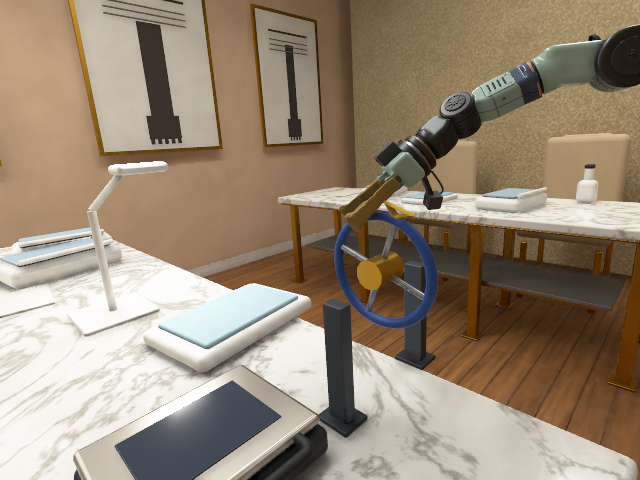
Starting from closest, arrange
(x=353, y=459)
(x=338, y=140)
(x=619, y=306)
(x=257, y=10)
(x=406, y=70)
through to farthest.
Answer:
(x=353, y=459)
(x=619, y=306)
(x=257, y=10)
(x=406, y=70)
(x=338, y=140)

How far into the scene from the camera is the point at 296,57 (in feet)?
12.546

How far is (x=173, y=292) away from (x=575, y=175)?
2.729 metres

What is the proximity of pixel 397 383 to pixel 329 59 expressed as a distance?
4.302m

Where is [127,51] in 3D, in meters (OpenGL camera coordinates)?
(-1.415, 1.386, -2.718)

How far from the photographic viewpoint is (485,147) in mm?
3353

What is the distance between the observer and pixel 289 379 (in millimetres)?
667

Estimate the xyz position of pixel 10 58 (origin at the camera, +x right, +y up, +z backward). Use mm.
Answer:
(-1948, 1143, -2327)

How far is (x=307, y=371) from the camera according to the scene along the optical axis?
0.687 m

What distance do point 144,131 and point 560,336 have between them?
3168 mm

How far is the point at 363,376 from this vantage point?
2.173 feet

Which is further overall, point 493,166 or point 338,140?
point 338,140

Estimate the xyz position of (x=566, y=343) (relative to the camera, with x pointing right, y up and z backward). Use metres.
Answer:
(1.360, -0.571, -2.040)

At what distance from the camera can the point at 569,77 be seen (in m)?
0.489

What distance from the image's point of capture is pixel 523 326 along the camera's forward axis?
2.245 metres

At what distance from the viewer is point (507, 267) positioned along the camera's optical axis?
7.467 feet

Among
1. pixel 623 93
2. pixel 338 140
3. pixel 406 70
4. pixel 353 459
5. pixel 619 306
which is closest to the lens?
pixel 353 459

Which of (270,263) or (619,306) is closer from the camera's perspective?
(619,306)

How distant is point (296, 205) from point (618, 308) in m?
2.289

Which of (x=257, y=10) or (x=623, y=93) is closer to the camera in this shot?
(x=623, y=93)

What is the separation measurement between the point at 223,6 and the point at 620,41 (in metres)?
3.569

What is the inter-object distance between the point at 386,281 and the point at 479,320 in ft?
6.764

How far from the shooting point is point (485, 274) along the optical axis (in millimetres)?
2185
